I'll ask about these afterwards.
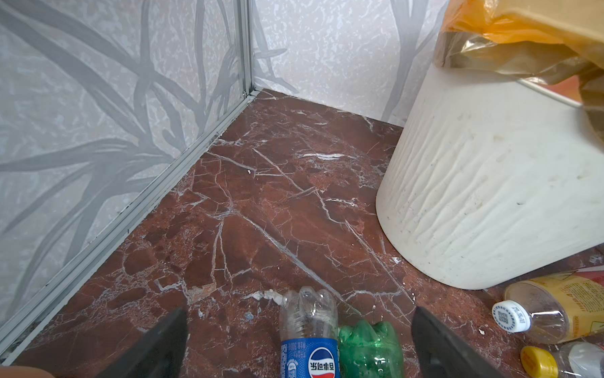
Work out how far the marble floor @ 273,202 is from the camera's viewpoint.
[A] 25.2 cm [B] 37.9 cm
[B] 37.9 cm
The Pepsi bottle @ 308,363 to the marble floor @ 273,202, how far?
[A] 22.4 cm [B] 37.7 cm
[A] 22.4 cm
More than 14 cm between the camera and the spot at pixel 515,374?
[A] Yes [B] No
[A] Yes
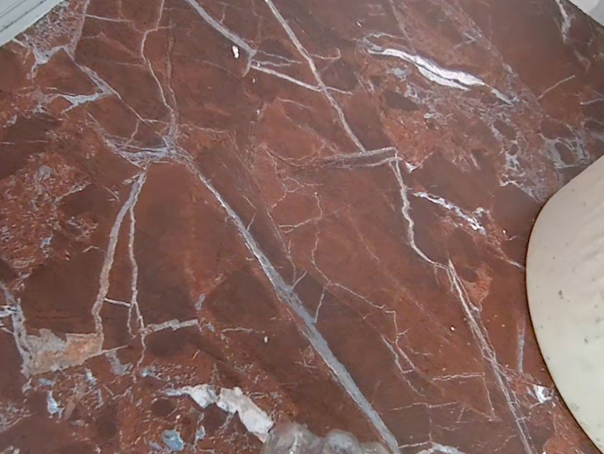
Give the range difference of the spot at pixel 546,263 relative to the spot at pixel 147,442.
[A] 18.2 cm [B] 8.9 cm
[B] 8.9 cm
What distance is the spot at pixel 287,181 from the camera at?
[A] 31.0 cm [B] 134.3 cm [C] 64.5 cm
[A] 31.0 cm
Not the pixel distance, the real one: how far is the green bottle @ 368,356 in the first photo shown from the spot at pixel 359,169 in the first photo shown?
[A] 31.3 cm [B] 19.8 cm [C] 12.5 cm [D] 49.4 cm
[A] 31.3 cm
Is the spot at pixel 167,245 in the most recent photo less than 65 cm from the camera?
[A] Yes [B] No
[A] Yes
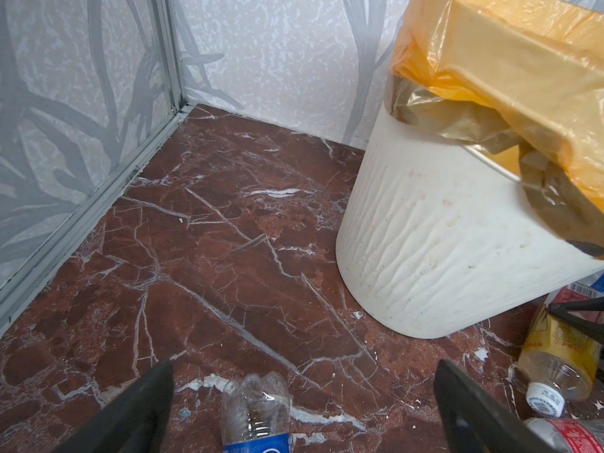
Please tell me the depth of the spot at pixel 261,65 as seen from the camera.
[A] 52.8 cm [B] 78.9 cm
[A] 52.8 cm
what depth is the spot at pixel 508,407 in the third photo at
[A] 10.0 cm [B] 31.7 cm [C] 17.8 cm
[B] 31.7 cm
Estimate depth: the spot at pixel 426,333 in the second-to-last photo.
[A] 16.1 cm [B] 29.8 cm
[B] 29.8 cm
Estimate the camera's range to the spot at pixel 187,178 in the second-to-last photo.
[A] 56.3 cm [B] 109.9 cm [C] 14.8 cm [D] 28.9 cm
[D] 28.9 cm
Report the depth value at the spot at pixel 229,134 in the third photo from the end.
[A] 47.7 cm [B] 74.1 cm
[A] 47.7 cm
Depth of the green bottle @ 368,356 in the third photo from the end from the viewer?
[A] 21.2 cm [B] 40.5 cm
[A] 21.2 cm
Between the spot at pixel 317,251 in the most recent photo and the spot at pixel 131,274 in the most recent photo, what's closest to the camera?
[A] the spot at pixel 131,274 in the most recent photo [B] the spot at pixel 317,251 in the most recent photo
[A] the spot at pixel 131,274 in the most recent photo
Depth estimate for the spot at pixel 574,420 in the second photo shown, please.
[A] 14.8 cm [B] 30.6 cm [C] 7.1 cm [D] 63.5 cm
[B] 30.6 cm
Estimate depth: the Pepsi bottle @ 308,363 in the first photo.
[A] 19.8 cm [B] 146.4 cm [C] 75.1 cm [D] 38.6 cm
[A] 19.8 cm
